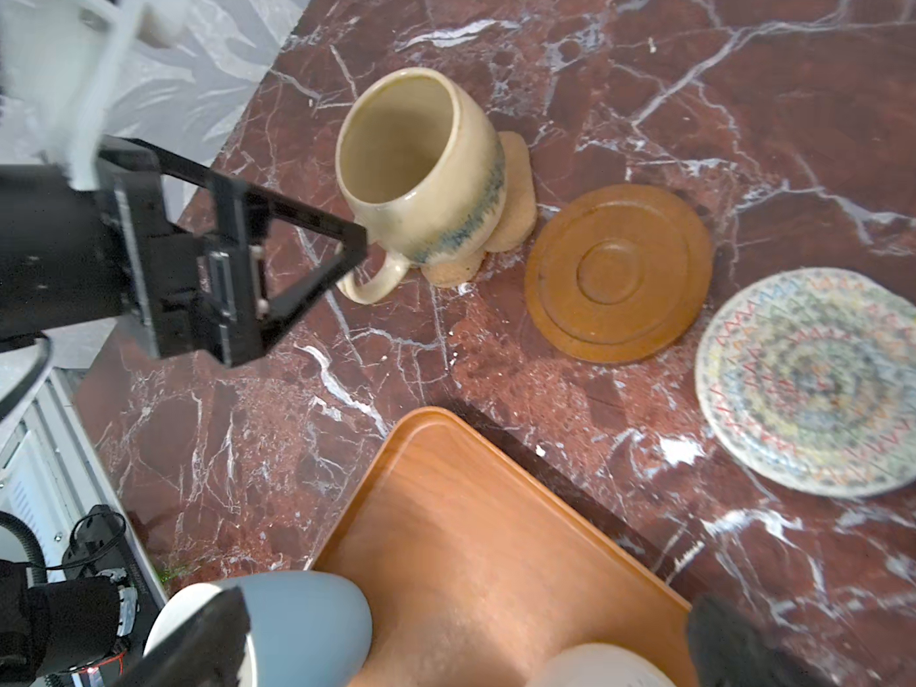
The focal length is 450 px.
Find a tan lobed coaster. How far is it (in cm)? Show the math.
Location: (619, 268)
Opposite edges: (526, 273), (711, 273)
Size in the image = 711 - 526 = 185 px
True size ≈ 10.7 cm
Depth = focal length × true size / size in the image = 450 × 10.7 / 185 = 26.0 cm
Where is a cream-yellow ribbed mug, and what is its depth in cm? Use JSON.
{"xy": [408, 152], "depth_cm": 31.1}
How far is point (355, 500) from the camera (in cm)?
31.1
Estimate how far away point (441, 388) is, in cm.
31.7
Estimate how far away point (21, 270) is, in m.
0.15
